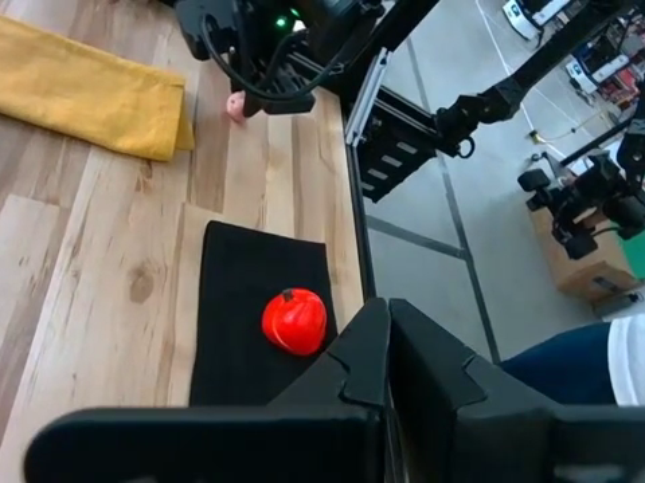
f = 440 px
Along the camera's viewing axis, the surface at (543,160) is 4.01 m out.
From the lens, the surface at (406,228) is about 2.24 m away.
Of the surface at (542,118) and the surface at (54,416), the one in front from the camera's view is the surface at (54,416).
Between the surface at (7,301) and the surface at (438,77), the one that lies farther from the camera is the surface at (438,77).
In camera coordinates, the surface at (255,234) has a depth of 0.46 m.
